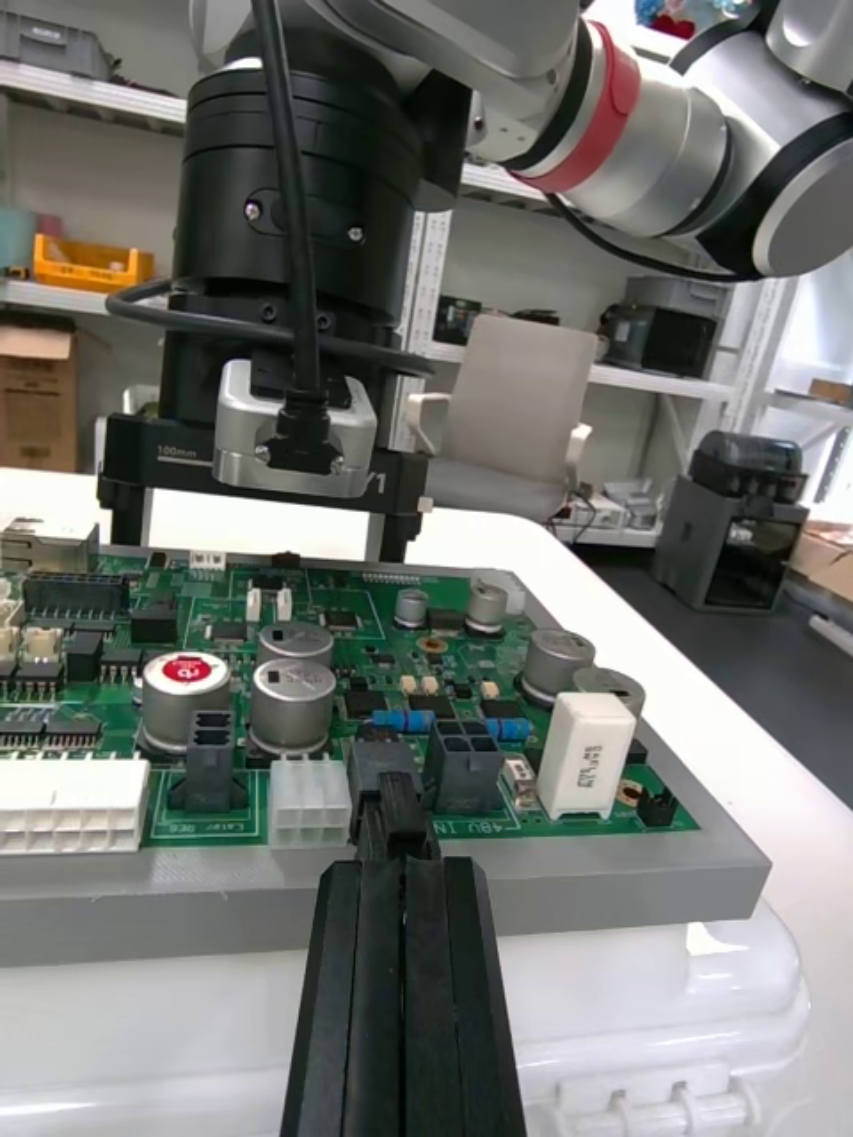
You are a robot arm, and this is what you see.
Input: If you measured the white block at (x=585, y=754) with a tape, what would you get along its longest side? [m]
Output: 0.026 metres
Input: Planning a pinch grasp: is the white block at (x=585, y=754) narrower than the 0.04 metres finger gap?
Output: yes
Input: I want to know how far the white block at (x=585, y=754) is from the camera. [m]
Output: 0.141 metres
